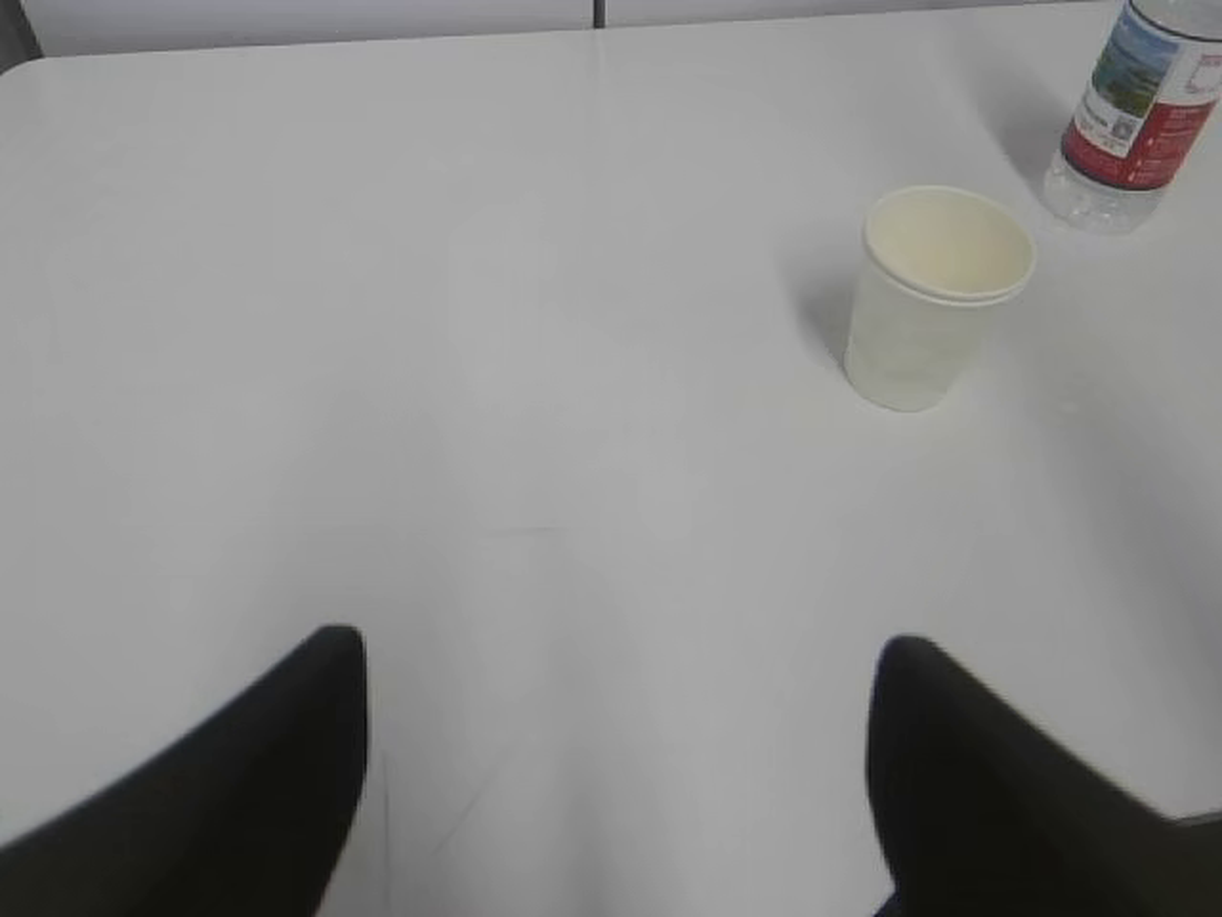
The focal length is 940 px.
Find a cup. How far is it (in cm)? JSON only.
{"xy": [948, 253], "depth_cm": 43.3}
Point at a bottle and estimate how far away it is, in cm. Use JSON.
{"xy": [1152, 94], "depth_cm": 48.0}
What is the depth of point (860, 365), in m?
0.453
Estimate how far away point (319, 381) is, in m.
0.459
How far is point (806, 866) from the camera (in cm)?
32.1
